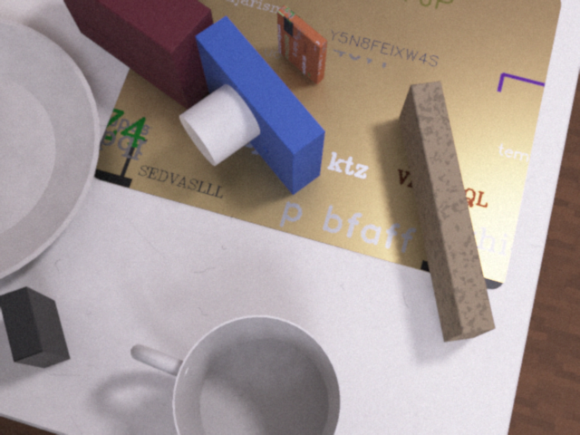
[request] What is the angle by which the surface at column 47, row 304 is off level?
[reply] 90 degrees
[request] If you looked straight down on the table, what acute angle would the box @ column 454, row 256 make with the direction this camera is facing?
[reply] 8 degrees
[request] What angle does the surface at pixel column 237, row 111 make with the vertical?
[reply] 70 degrees
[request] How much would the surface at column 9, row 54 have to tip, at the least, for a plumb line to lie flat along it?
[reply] 60 degrees
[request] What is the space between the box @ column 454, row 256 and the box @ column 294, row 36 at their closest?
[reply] 68 millimeters
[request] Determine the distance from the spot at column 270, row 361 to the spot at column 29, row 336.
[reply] 161 millimeters
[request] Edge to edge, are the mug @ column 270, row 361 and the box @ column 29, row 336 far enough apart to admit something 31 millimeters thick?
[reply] Yes
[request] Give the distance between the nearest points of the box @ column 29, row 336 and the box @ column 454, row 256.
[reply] 266 millimeters
